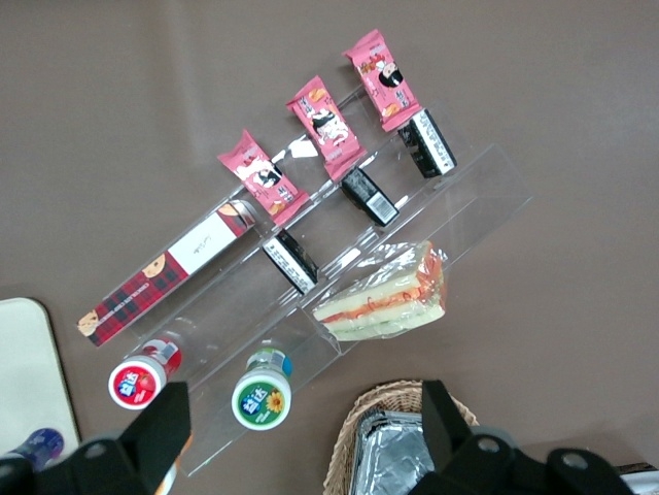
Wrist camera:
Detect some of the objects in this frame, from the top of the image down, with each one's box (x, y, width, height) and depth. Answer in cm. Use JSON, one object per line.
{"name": "pink snack package", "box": [343, 30, 78, 102], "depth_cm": 51.2}
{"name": "pink snack package", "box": [286, 75, 80, 107], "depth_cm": 50.9}
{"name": "clear acrylic shelf", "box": [130, 90, 400, 385], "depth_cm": 59.0}
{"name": "silver foil package", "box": [398, 109, 58, 69], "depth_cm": 44.7}
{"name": "pink snack package", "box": [217, 130, 92, 96], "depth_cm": 51.5}
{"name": "red plaid cookie box", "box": [77, 201, 178, 145], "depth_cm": 47.1}
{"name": "silver foil package", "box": [263, 230, 55, 65], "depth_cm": 44.8}
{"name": "wrapped sandwich", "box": [313, 241, 133, 99], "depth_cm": 35.3}
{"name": "white tray", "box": [0, 298, 78, 159], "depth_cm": 58.3}
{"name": "white bottle", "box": [232, 348, 60, 83], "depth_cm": 36.9}
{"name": "wicker basket", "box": [323, 381, 155, 114], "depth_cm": 57.3}
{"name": "silver foil package", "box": [350, 410, 85, 85], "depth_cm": 57.4}

